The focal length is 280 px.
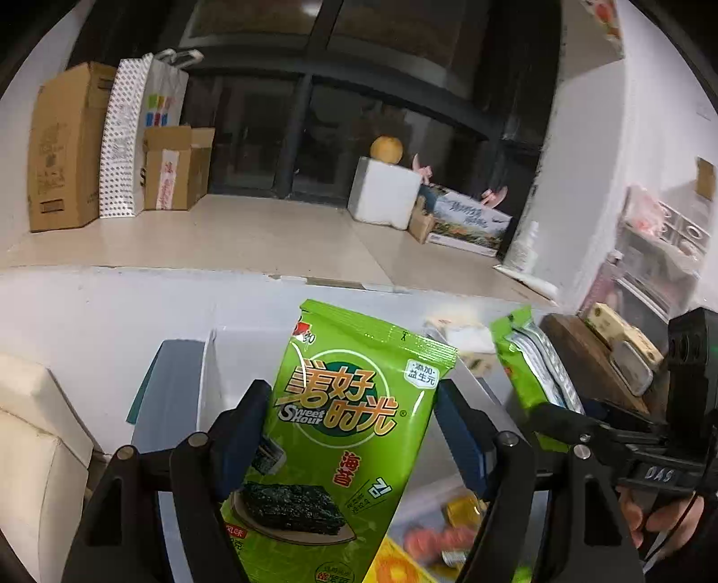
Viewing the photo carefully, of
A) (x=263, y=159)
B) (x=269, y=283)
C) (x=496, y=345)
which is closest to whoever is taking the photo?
(x=496, y=345)

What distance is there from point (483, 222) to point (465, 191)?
0.931 feet

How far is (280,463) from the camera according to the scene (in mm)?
99

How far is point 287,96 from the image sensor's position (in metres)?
0.639

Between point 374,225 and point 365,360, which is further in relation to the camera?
point 374,225

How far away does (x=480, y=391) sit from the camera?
0.281 meters

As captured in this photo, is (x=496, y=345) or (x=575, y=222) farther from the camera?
(x=575, y=222)

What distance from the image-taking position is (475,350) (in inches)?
16.89

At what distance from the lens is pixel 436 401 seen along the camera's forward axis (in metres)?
0.115

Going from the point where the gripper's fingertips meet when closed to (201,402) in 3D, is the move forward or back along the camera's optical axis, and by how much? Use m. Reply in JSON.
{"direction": "forward", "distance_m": 0.058}

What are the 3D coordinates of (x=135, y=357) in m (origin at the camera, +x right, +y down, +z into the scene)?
(-0.392, 0.085, 0.376)

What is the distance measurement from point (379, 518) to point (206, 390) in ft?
0.621

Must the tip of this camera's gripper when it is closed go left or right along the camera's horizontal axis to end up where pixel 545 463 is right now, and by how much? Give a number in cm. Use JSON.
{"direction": "right", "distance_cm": 6.5}

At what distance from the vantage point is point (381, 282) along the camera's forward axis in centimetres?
44.2

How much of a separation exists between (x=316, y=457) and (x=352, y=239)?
540mm

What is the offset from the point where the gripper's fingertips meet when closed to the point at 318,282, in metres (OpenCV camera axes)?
(-0.052, -0.075, 0.269)

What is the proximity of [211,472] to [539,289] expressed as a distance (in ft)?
2.663

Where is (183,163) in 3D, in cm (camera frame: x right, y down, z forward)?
(-39.4, -34.0, 48.4)

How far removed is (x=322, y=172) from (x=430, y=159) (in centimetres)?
38.7

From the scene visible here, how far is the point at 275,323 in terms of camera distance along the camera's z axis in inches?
16.33

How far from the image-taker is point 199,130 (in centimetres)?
60.1

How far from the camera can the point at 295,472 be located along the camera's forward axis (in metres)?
0.097

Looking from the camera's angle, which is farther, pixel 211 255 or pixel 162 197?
pixel 162 197

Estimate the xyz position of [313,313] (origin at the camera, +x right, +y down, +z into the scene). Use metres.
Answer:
(-0.019, 0.001, 0.129)

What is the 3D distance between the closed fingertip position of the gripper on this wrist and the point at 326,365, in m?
0.022

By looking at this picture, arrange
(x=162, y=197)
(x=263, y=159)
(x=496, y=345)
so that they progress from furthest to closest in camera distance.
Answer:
(x=263, y=159)
(x=162, y=197)
(x=496, y=345)

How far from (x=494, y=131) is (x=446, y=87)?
0.816ft
